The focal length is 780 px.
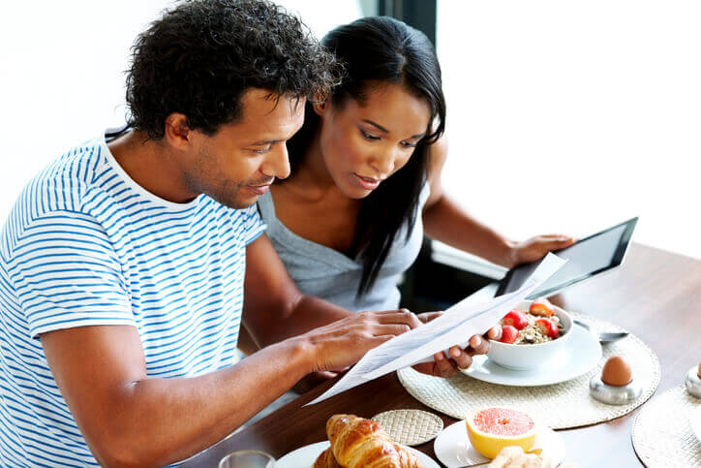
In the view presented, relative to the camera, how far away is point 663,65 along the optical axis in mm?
2420

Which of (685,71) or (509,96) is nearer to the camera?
(685,71)

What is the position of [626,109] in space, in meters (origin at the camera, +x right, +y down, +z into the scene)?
(0.90, -0.40, 2.54)

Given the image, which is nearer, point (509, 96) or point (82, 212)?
point (82, 212)

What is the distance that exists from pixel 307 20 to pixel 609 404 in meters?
2.03

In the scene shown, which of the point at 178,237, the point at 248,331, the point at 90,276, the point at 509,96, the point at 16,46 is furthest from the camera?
the point at 509,96

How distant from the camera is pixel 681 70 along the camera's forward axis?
7.83 ft

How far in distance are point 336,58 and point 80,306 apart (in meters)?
0.76

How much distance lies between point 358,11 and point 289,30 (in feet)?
6.34

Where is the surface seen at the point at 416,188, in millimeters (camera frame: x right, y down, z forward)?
(154, -106, 1820)

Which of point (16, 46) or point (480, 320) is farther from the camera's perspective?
point (16, 46)

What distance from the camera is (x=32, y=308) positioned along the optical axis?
1.12 m

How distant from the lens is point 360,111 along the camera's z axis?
1.55m

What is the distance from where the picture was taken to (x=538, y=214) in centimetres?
294

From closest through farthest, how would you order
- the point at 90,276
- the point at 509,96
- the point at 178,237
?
the point at 90,276 < the point at 178,237 < the point at 509,96

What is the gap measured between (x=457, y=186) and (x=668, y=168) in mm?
863

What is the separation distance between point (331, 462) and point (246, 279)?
24.8 inches

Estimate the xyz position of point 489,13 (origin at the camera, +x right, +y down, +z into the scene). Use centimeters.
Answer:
(50, -80, 282)

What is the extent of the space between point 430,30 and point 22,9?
57.4 inches

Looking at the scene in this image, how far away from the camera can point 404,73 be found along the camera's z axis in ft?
5.07

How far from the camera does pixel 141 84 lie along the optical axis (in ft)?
4.03

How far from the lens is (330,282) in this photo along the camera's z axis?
6.06 ft

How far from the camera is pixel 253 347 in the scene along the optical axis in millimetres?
1942
